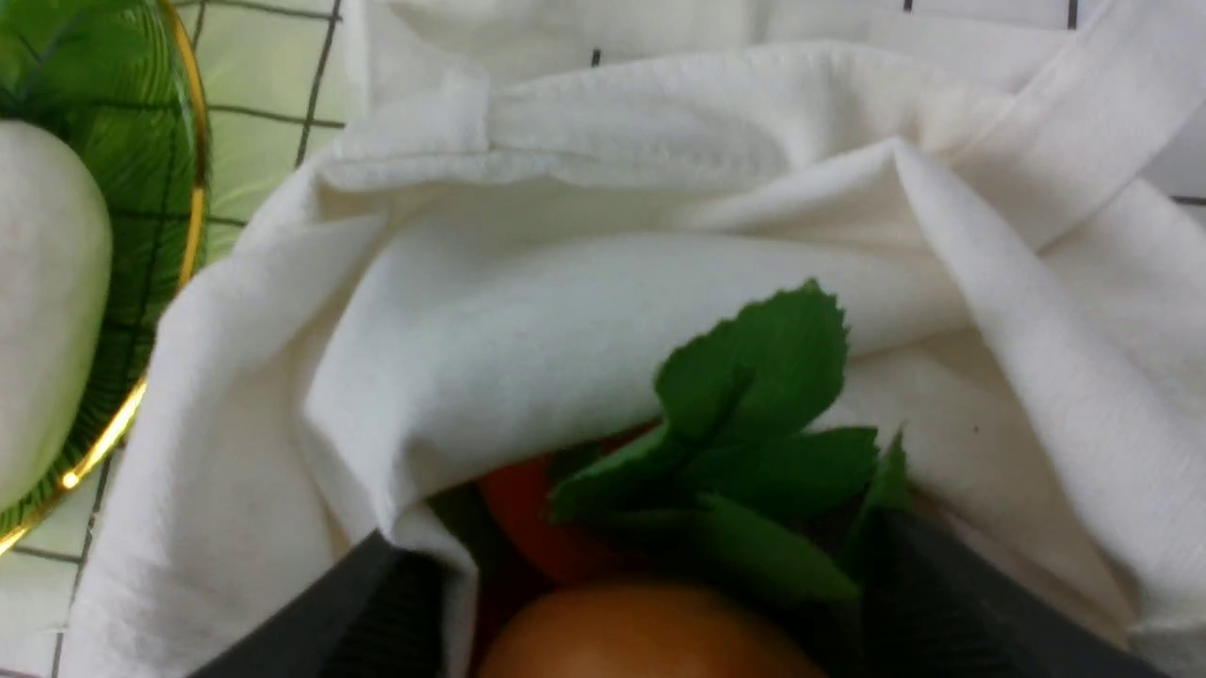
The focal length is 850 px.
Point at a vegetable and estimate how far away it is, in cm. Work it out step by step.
Location: (57, 241)
Edges: (55, 138), (55, 455)
Apparent size = 455 - 138 = 317 px
Real size ≈ 9.4 cm
Depth = focal length × real size / apparent size = 850 × 9.4 / 317 = 25.2 cm
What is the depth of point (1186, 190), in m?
0.24
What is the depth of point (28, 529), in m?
0.25
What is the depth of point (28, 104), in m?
0.26
